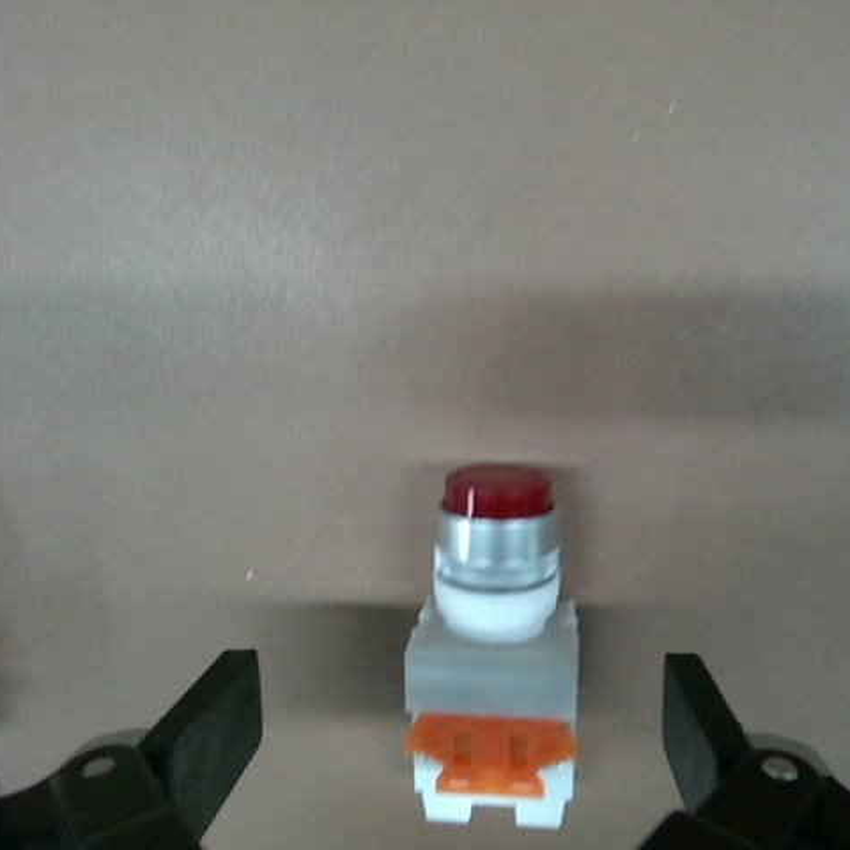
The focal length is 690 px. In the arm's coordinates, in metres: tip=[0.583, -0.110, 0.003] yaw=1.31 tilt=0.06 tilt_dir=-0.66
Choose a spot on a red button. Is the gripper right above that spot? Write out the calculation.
Red button: at (494, 666)
Going straight down, the gripper lands at: (461, 692)
Offset right in the image ≈ 0.009 m
Offset up in the image ≈ 0.015 m
Image right, in the arm's axes = (cos(yaw), sin(yaw)) = (cos(1.31), sin(1.31)) = (0.258, 0.966)
Image up, in the arm's axes = (-sin(yaw), cos(yaw)) = (-0.966, 0.258)
Move = offset right · image right + offset up · image up = 0.009 · (0.258, 0.966) + 0.015 · (-0.966, 0.258) = (-0.012, 0.013) m
Target = tip + move = (0.583, -0.110) + (-0.012, 0.013) = (0.571, -0.097) m
Distance to move = √((-0.012)² + 0.013²) = 0.018 m
Lined up (within 0.02 m)? 0.018 < 0.02, so yes
